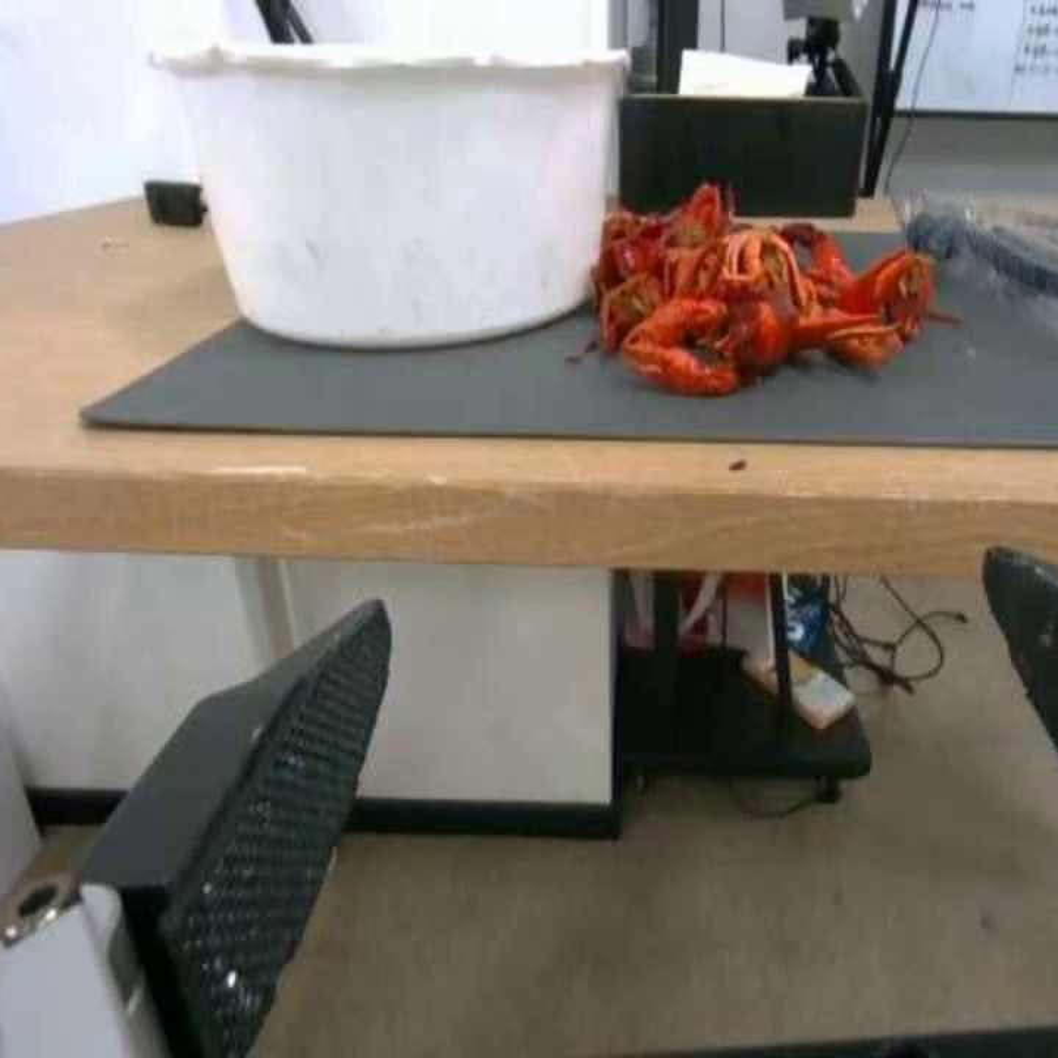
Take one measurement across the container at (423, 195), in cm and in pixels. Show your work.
True span: about 18.1 cm
Edges: (204, 193), (604, 198)
Span in pixels = sqrt((604 - 204)^2 + (198 - 193)^2) = 400 px
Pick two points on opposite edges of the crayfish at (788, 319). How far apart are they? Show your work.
True span: about 14.6 cm
Edges: (598, 257), (892, 354)
Span in pixels = sqrt((892 - 598)^2 + (354 - 257)^2) = 310 px
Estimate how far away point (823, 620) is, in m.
1.430
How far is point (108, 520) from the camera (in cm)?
23.5
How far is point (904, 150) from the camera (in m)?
2.615
